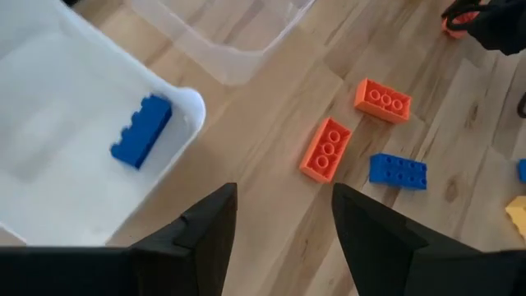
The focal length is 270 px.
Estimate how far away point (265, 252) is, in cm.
26.5
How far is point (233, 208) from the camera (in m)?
0.094
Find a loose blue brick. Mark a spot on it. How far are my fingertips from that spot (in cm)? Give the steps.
Where the fingertips would meet: pixel (289, 197), depth: about 11.0 cm
Loose blue brick: pixel (399, 171), depth: about 29.8 cm
Forward = object depth - fingertip depth = 29.8 - 11.0 = 18.8 cm
Right of the fingertips: about 14.1 cm
Down from the fingertips: about 0.4 cm
Straight-line distance = sqrt(forward^2 + right^2 + down^2) = sqrt(18.8^2 + 14.1^2 + 0.4^2) = 23.5 cm
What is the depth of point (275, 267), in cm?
26.5
